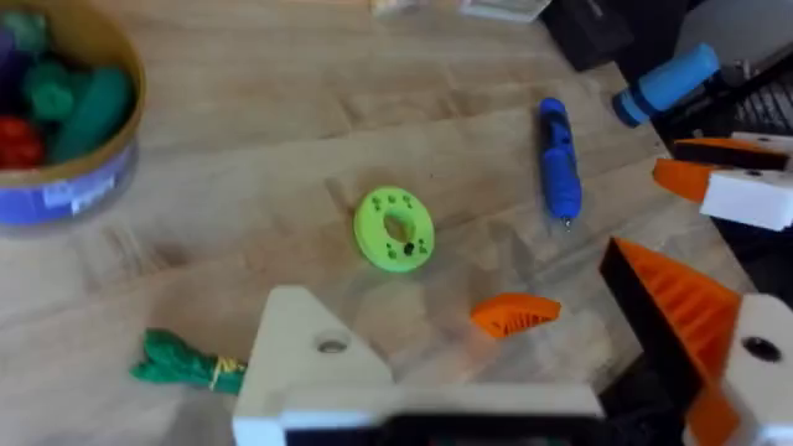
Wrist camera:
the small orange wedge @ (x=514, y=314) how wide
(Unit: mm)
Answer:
Best guess: 43 millimeters.
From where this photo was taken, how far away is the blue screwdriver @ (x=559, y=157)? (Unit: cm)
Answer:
It's 62.6 centimeters away.
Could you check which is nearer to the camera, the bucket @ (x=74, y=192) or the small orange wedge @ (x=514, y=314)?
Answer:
The bucket is closer.
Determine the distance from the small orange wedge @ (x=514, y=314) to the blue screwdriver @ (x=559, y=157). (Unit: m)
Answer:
My estimate is 0.280 meters.
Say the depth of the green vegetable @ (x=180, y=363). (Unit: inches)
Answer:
Close to 12.3 inches.
